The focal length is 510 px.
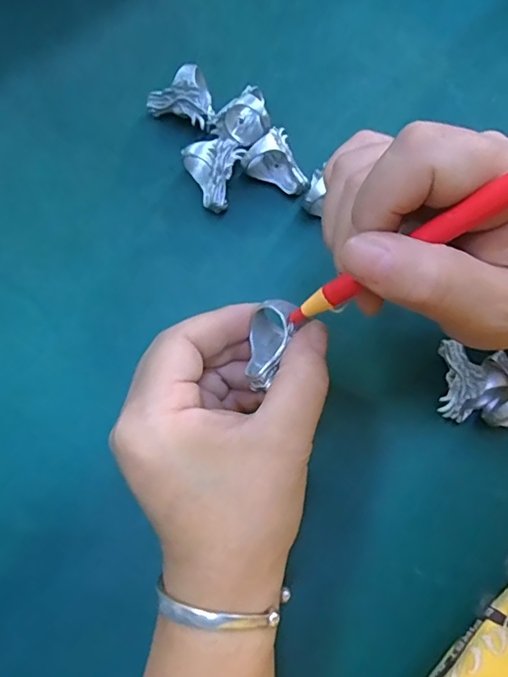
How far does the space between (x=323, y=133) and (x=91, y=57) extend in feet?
0.52

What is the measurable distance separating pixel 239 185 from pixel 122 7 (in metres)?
0.16

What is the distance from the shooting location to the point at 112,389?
26.8cm

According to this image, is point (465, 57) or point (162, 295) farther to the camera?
point (465, 57)

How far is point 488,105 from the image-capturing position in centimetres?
31.6

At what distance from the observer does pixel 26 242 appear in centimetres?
29.0

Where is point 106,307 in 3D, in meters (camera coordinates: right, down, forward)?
(-0.081, -0.017, 0.279)

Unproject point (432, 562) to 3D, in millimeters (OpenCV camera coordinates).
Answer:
(87, 109, 247)

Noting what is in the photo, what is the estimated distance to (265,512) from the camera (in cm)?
17.5

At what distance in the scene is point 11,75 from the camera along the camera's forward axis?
0.32 meters

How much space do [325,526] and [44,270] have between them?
20.3 cm

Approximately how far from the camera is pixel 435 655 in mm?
236

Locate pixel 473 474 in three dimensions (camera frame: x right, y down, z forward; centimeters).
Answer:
(11.1, 6.9, 25.8)

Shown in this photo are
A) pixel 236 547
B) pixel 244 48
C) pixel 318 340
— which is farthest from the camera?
pixel 244 48

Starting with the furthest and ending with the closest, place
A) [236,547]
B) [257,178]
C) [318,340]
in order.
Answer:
[257,178] → [318,340] → [236,547]

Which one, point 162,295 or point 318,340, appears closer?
point 318,340

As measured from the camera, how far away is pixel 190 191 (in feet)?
0.97

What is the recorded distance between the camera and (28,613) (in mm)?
234

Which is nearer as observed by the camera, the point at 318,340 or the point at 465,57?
the point at 318,340

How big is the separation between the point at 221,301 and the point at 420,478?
13.9cm

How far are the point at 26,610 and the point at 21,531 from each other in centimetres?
3.5

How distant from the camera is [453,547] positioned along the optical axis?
24.9cm

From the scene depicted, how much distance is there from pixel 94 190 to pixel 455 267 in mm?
223
